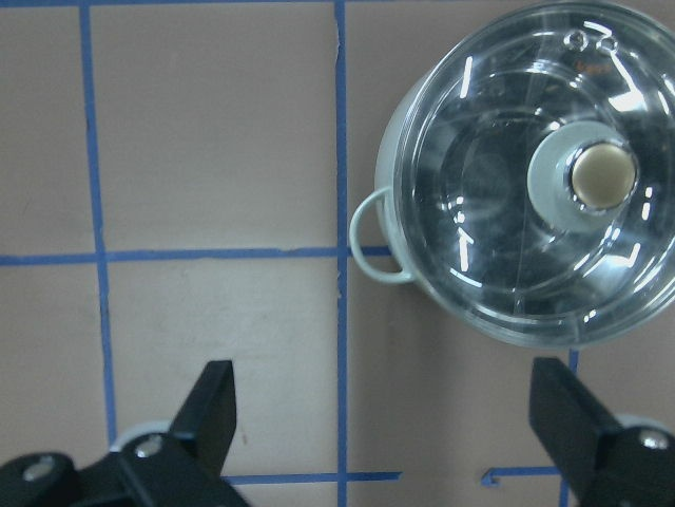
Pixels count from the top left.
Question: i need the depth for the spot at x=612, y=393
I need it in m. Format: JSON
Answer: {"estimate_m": 0.52}

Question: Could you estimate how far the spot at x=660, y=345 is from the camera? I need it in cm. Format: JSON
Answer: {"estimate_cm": 51}

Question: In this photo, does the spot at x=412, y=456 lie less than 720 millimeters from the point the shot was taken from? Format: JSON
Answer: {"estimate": true}

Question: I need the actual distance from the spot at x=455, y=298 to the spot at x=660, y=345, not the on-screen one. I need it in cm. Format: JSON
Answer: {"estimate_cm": 30}

